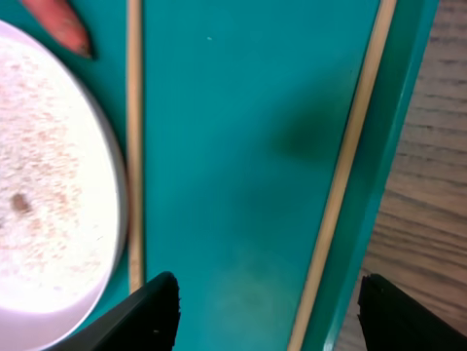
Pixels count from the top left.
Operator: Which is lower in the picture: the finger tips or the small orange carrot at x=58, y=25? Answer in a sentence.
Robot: The finger tips are lower in the picture.
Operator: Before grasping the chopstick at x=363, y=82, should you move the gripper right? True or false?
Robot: true
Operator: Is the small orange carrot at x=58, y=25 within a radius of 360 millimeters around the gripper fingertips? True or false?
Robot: true
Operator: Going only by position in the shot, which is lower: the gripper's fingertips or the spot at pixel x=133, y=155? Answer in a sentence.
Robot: In the shot, the gripper's fingertips appear lower than the spot at pixel x=133, y=155.
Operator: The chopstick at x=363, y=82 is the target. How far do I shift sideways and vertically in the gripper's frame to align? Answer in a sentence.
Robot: Aligning the claw with the chopstick at x=363, y=82 in the gripper's own frame takes 1.6 inches to the right and 2.0 inches up.
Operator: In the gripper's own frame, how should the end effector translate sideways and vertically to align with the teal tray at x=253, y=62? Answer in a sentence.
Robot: The sideways and vertical offset from the gripper's axis to the teal tray at x=253, y=62 is 0.3 inches to the left and 2.2 inches up.
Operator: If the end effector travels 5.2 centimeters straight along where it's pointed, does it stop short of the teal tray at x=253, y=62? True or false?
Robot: true
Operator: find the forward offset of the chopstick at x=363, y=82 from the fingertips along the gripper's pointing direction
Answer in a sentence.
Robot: The forward distance from the fingertips along the tool axis to the chopstick at x=363, y=82 is 2.9 inches.
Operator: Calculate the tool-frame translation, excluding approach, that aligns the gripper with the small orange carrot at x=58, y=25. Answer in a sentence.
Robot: The sideways and vertical offset from the gripper's axis to the small orange carrot at x=58, y=25 is 4.1 inches to the left and 2.9 inches up.
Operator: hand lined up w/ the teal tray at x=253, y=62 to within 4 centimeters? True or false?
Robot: false
